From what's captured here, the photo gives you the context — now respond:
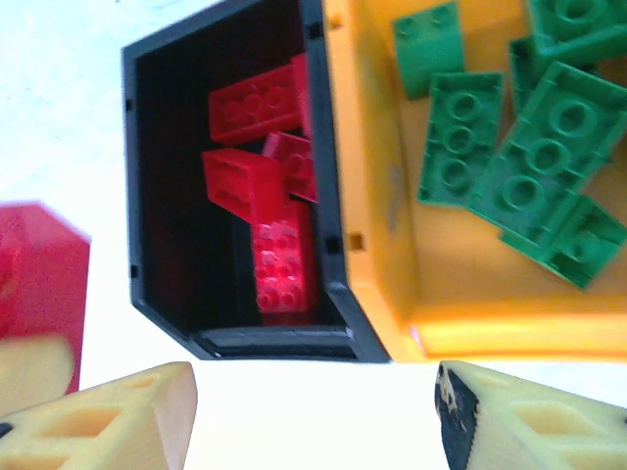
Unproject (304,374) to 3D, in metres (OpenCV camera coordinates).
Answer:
(-0.003, 0.086, 0.239)

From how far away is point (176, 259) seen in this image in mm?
220

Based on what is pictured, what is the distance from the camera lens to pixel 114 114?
0.331 metres

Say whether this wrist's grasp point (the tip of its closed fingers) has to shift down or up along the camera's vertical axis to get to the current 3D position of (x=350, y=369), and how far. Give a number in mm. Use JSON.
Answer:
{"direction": "down", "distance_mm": 43}

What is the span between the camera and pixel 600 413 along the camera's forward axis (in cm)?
6.4

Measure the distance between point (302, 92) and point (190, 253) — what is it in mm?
113

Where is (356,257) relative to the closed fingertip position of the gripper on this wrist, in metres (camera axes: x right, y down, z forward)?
(0.016, -0.027, 0.053)

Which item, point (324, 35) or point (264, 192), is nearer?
point (324, 35)

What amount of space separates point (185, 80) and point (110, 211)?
0.151 metres

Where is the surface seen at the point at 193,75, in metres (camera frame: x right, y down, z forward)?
(-0.070, -0.097, 0.231)

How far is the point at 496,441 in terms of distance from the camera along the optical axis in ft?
0.209

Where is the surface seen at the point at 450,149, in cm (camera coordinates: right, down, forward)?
(6.8, -4.2, 18.4)

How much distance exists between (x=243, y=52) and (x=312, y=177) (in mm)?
80

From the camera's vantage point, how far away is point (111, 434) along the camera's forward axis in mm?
60

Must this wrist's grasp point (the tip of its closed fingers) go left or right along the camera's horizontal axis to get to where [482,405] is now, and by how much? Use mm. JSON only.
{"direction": "right", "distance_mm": 30}

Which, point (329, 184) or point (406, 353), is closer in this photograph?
point (329, 184)

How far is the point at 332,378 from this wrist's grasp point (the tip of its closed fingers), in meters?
0.147

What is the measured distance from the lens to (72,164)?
13.89 inches

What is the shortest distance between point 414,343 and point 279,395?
0.377 feet

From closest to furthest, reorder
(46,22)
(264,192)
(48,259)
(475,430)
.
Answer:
(475,430)
(48,259)
(264,192)
(46,22)

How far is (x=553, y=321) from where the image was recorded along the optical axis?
0.147 metres

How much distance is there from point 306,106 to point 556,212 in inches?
5.20

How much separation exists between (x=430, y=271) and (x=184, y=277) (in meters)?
0.139

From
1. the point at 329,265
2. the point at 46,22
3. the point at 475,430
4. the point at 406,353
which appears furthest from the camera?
the point at 46,22

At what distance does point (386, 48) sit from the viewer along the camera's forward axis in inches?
8.24

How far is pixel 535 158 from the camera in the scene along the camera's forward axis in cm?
15.2

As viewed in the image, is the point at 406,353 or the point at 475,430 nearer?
the point at 475,430
